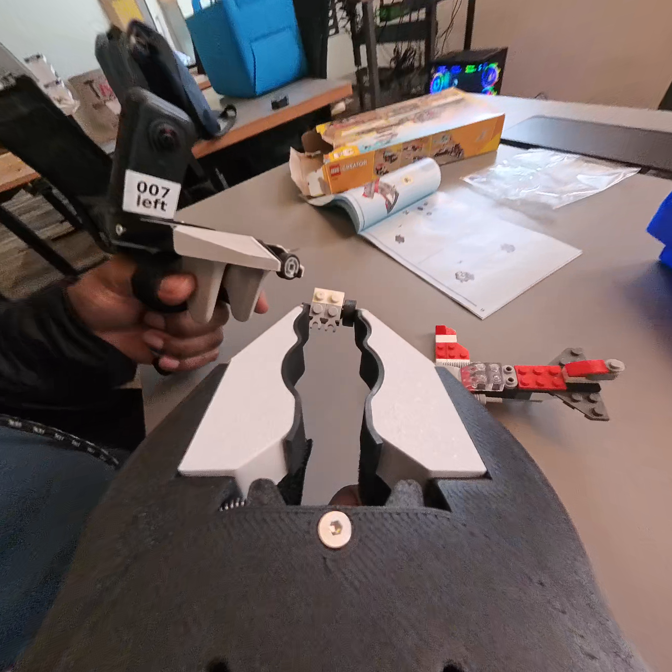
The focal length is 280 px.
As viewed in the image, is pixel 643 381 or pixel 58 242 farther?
pixel 58 242

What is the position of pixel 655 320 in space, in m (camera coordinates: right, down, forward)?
(0.238, -0.011, 0.210)

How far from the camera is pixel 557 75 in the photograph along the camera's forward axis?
80.85 inches

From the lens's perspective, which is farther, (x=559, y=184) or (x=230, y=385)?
(x=559, y=184)

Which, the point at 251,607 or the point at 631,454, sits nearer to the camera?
the point at 251,607

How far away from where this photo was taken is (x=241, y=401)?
0.264ft

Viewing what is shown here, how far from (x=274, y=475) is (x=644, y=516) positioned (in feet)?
0.65

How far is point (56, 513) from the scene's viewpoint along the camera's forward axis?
0.574 feet

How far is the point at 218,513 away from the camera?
53 millimetres

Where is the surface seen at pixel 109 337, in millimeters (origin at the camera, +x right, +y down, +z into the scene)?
(-176, 1, 220)

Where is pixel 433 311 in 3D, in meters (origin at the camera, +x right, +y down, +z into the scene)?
(0.090, -0.022, 0.261)

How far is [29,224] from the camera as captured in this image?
3.27 metres

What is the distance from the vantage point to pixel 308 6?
1067mm

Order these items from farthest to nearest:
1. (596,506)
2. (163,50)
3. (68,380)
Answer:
(163,50) > (68,380) > (596,506)

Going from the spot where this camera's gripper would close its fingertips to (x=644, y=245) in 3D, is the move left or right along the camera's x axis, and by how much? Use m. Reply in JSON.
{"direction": "right", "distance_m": 0.282}

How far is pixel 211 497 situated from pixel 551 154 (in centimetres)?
52.8

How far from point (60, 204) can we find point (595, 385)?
12.953 ft

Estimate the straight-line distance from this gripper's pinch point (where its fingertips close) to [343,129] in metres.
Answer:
0.48

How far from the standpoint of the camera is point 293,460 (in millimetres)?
73

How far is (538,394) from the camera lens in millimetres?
176

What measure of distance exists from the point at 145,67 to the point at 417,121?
755 millimetres

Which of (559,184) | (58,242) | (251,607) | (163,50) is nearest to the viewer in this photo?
(251,607)

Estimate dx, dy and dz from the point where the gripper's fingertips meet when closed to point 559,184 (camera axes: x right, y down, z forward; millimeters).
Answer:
(266, -164, 180)

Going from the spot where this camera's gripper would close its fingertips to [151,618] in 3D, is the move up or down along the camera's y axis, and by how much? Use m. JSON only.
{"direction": "down", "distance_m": 0.055}

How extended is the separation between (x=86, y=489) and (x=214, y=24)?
154.1cm

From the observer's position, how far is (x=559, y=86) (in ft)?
6.82

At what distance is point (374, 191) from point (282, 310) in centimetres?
18.6
